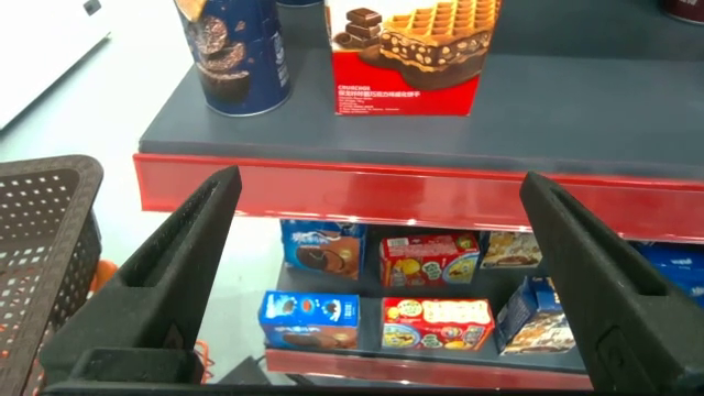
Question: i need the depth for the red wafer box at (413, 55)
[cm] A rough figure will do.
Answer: Its depth is about 22 cm.

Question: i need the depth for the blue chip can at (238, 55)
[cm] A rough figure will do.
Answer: Its depth is about 23 cm.

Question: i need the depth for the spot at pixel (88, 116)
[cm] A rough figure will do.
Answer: Its depth is about 187 cm.

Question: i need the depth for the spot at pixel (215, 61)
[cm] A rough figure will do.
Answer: Its depth is about 23 cm.

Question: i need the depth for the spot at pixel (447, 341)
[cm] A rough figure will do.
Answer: Its depth is about 52 cm.

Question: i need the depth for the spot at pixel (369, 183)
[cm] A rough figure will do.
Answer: Its depth is about 23 cm.

